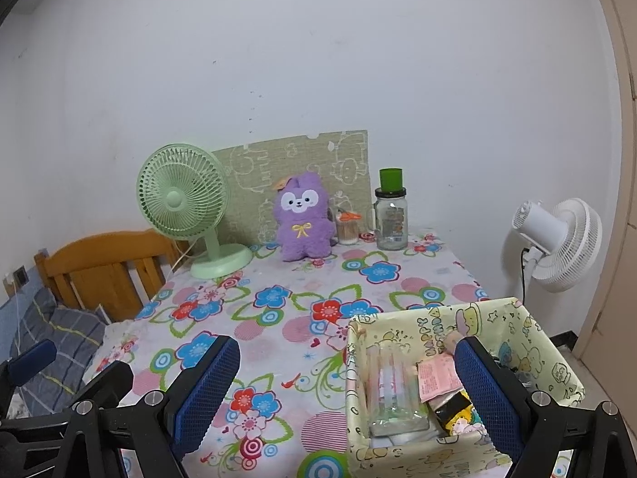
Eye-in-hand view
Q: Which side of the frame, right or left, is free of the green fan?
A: right
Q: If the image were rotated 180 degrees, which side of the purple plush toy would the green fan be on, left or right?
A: right
